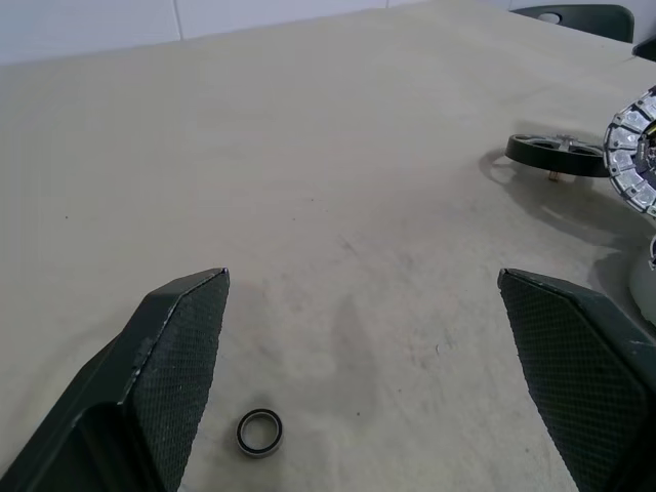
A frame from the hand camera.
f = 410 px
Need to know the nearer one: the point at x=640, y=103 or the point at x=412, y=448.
the point at x=412, y=448
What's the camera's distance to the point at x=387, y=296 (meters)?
about 0.228 meters
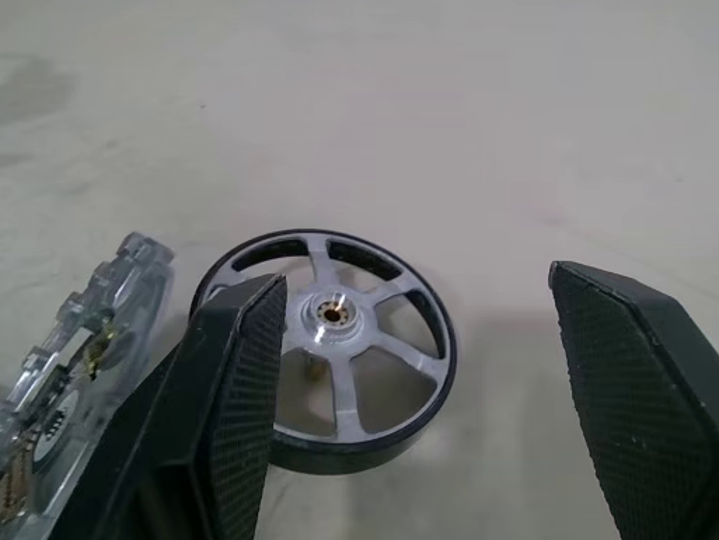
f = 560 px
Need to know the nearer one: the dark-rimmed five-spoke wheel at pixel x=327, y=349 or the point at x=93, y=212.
the dark-rimmed five-spoke wheel at pixel x=327, y=349
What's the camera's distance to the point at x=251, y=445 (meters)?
about 0.077 meters
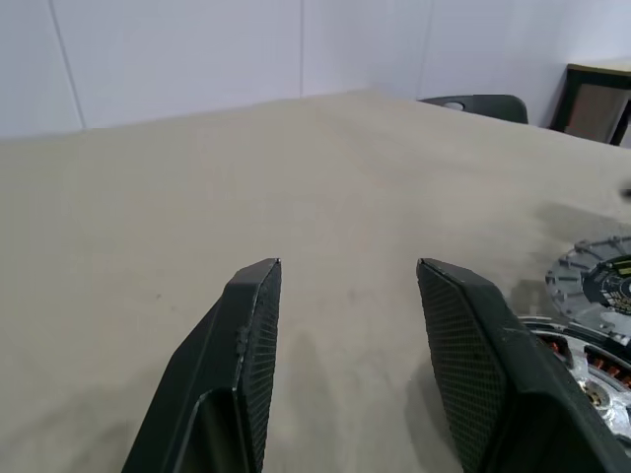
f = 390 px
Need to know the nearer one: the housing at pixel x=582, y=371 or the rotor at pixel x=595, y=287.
the housing
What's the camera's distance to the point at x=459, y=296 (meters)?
about 0.075 meters
